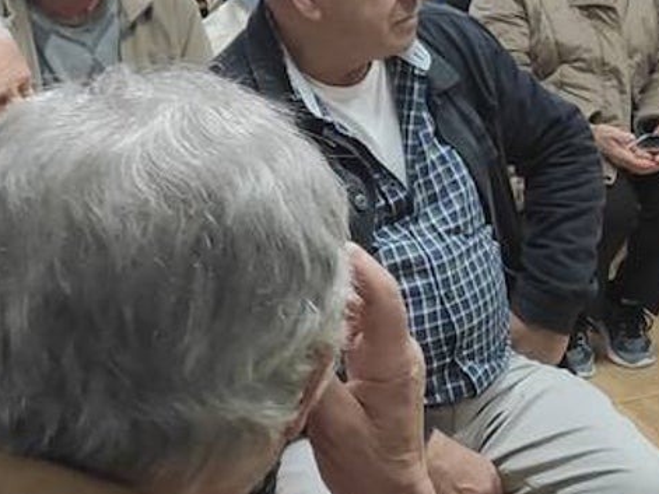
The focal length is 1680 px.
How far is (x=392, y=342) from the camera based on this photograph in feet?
4.75

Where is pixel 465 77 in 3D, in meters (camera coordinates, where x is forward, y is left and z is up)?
(2.38, -0.19, 0.24)

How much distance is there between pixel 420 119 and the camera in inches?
89.9

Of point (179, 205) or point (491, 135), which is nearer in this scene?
point (179, 205)

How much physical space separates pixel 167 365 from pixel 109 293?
0.19 feet

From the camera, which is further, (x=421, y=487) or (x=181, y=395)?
(x=421, y=487)

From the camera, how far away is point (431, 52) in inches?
91.8

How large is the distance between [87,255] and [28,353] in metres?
0.07

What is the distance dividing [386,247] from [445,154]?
17cm

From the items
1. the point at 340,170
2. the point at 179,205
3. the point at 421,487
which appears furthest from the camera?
the point at 340,170

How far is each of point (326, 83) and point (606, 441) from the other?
23.5 inches

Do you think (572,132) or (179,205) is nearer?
(179,205)

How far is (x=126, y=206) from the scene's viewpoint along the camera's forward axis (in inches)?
40.6

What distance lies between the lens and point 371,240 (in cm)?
220

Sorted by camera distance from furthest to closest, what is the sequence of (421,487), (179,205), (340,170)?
1. (340,170)
2. (421,487)
3. (179,205)

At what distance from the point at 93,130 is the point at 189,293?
4.9 inches

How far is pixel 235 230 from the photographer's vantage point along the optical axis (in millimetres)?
1053

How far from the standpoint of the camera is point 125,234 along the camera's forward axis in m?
1.03

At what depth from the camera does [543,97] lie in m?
2.49

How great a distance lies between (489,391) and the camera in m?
2.30

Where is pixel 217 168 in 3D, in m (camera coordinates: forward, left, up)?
(1.06, 0.07, 0.05)

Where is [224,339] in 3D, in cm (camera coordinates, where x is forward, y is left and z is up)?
(106, 7, -6)

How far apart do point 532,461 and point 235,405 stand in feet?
3.94
